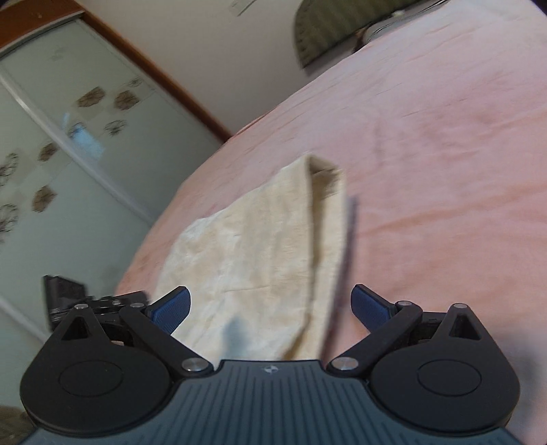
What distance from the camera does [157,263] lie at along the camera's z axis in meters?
0.531

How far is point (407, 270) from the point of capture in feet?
0.425

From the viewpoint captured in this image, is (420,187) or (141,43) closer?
(420,187)

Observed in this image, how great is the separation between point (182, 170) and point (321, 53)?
101.3 centimetres

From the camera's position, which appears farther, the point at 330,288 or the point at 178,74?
the point at 178,74

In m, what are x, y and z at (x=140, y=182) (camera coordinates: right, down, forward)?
(-0.682, -0.250, 1.181)

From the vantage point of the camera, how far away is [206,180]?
67.9cm

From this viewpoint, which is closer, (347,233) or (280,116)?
(347,233)

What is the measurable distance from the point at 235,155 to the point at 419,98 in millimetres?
478

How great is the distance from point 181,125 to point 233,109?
1.161ft

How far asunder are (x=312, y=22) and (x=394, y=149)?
1.220 meters

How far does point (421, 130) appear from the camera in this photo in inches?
7.37

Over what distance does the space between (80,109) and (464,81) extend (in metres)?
1.573

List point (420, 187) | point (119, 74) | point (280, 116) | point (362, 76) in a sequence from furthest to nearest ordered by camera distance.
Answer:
point (119, 74), point (280, 116), point (362, 76), point (420, 187)

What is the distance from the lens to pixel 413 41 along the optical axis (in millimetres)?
313

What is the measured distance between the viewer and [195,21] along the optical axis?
1073 millimetres

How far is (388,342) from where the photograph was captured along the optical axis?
0.213 feet

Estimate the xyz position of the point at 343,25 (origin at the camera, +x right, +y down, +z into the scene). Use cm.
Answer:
(34.3, -100.0, 91.4)

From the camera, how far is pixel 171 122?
56.34 inches

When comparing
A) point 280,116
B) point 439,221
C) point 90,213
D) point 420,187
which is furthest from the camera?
point 90,213

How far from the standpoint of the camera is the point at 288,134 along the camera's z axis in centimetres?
43.7

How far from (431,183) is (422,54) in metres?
0.279

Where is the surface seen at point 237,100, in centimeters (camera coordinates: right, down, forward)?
(-22.5, -82.4, 146.0)
